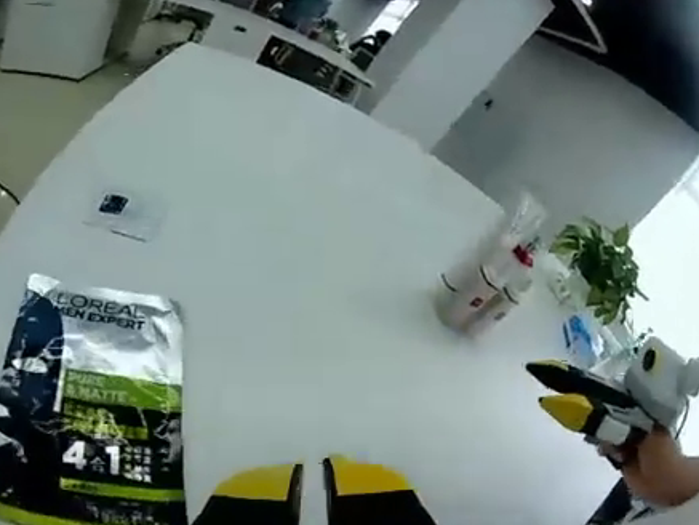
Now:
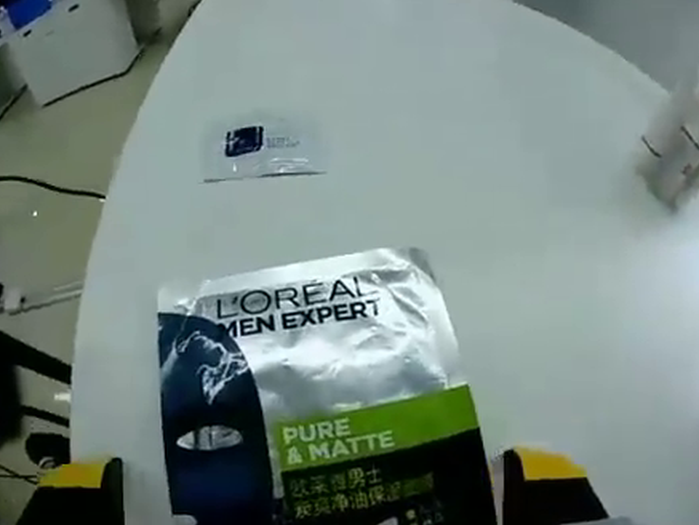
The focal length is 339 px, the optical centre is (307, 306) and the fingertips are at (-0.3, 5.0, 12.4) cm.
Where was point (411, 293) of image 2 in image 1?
[164, 325]
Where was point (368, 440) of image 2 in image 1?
[112, 394]
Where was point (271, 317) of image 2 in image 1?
[83, 312]
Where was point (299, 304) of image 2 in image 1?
[101, 311]
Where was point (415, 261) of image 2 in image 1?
[174, 308]
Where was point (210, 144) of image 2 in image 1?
[96, 197]
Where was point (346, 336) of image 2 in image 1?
[119, 335]
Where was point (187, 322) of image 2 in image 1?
[39, 299]
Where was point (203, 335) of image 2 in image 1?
[45, 308]
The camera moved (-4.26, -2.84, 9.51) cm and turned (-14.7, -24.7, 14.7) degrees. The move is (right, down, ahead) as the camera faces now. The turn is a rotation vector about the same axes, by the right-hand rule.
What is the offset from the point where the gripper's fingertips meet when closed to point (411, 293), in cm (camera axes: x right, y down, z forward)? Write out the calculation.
In image 1: (164, 325)
Lens distortion: too large to triangulate
Estimated depth ≈ 13.8 cm
Right of the camera ≈ 4.4 cm
Down from the camera ≈ -0.6 cm
From the fingertips = (right, down, depth) - fingertips = (4.4, -0.6, 13.8) - (-0.3, 5.0, 12.4) = (4.7, -5.6, 1.4) cm
Between the fingers? no
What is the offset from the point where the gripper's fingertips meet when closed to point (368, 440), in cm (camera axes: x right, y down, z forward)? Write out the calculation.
In image 1: (112, 394)
Lens distortion: too large to triangulate
Estimated depth ≈ 11.3 cm
Right of the camera ≈ 2.2 cm
Down from the camera ≈ 4.7 cm
From the fingertips = (right, down, depth) - fingertips = (2.2, 4.7, 11.3) - (-0.3, 5.0, 12.4) = (2.5, -0.3, -1.1) cm
Between the fingers? maybe
